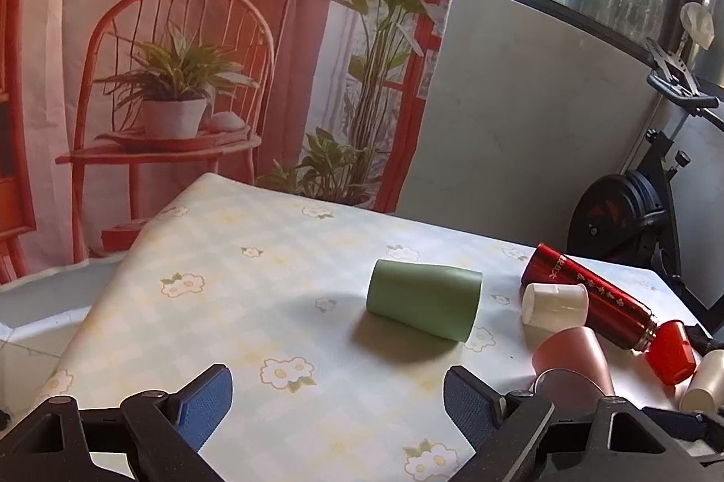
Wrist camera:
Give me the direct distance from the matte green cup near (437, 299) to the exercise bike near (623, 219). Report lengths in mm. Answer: 1209
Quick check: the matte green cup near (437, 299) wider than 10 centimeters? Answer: nope
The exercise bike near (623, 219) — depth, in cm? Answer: 119
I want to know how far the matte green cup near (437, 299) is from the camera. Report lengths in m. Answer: 0.38
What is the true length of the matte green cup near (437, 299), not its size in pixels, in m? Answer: 0.10
